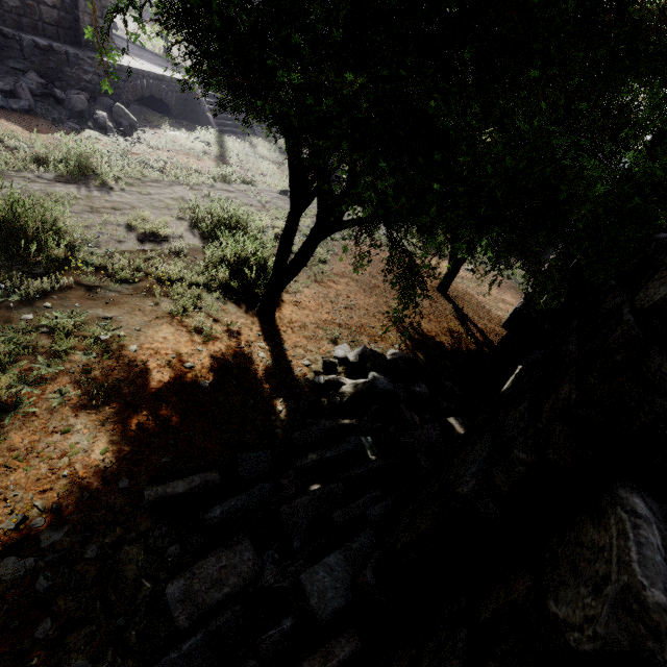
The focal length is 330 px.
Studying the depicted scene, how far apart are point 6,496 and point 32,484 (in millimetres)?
175

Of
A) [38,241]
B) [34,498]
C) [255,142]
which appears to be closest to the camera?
[34,498]

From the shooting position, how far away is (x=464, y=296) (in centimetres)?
1166

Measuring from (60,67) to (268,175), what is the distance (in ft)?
24.0

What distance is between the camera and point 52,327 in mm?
4367

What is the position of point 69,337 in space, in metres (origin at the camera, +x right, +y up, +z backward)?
(-3.39, -0.05, -4.28)

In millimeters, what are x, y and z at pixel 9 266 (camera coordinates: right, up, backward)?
(-4723, 981, -4867)

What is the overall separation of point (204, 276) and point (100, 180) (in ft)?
12.9

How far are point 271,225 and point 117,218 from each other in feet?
13.2

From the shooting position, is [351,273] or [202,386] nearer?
[202,386]

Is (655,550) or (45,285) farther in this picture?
(45,285)

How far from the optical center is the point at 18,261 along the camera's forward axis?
495 centimetres

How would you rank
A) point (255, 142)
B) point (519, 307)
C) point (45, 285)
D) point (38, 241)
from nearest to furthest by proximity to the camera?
1. point (45, 285)
2. point (38, 241)
3. point (519, 307)
4. point (255, 142)

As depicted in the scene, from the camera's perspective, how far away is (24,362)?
150 inches

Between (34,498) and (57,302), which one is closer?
(34,498)

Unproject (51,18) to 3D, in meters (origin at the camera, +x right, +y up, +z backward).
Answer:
(-9.63, 10.77, -11.39)

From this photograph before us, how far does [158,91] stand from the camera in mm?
13914

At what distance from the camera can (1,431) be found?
324cm

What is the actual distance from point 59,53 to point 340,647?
16936mm

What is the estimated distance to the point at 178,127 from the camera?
47.8 feet

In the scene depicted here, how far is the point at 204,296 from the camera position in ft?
19.9

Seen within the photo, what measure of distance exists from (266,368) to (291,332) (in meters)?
1.16

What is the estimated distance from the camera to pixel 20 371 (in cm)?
377
